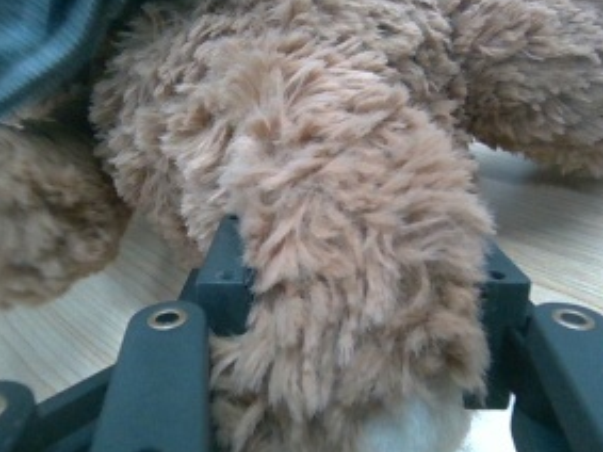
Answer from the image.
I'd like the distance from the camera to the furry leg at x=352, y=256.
2.9 inches
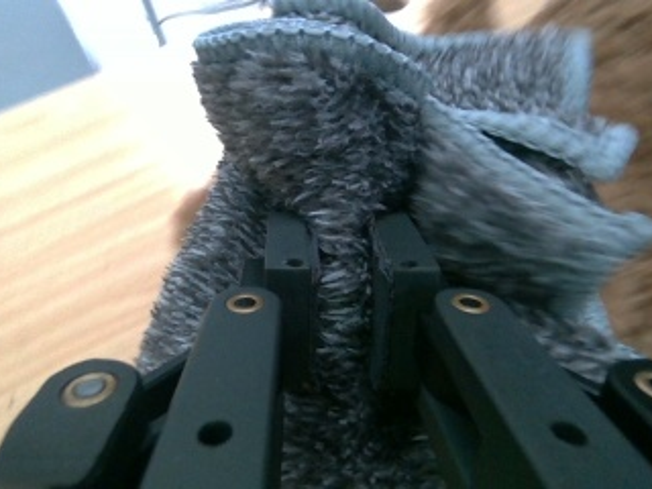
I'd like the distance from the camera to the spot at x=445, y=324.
2.8 inches
